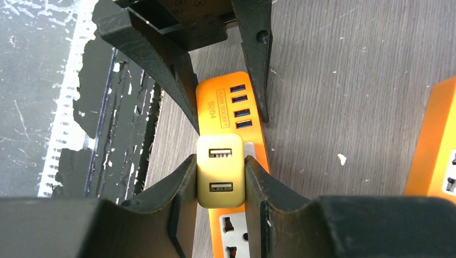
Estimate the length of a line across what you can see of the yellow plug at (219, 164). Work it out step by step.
Real size ≈ 3.8 cm
Endpoints: (219, 134), (221, 207)
Apparent size = √((221 − 219)² + (207 − 134)²) = 73 px
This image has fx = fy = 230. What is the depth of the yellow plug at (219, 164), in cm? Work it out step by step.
Depth = focal length × real size / apparent size = 230 × 3.8 / 73 = 12.0 cm
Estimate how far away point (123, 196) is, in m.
0.256
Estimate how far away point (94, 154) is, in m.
0.267
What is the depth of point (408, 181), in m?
0.195
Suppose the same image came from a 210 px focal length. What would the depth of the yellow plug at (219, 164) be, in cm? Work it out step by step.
Depth = focal length × real size / apparent size = 210 × 3.8 / 73 = 10.9 cm
